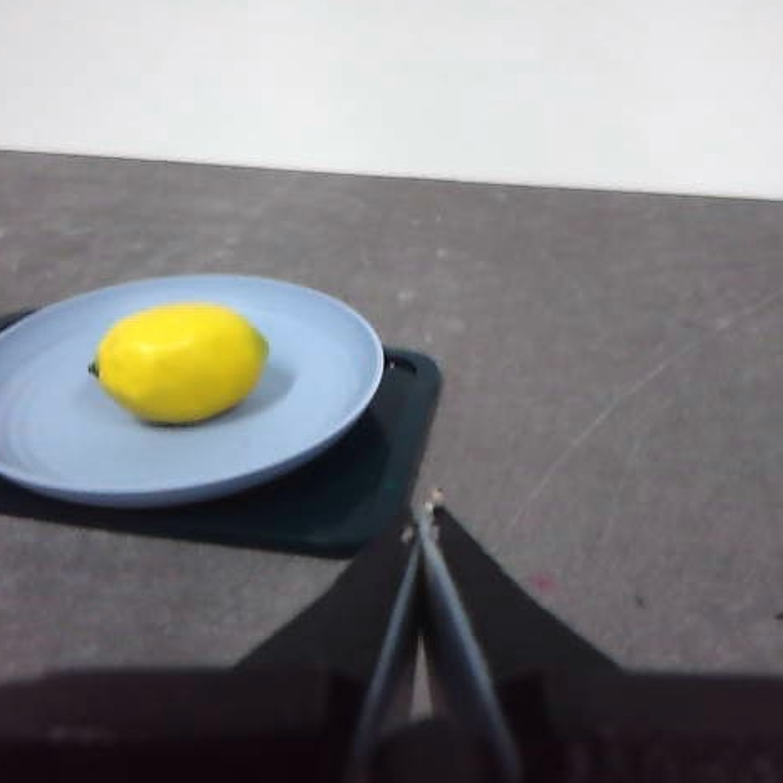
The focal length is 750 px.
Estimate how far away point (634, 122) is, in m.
0.711
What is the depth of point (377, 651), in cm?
8.3
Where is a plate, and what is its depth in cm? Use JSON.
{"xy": [25, 434], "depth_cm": 35.1}
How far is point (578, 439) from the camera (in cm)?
37.9
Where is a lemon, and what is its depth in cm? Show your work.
Pixel: (183, 362)
Edges: (94, 363), (265, 363)
Size in the image = 265 - 94 = 171 px
Actual size ≈ 7.5 cm
Depth = focal length · actual size / size in the image = 750 · 7.5 / 171 = 32.9 cm
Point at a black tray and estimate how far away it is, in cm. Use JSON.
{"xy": [360, 484], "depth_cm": 33.4}
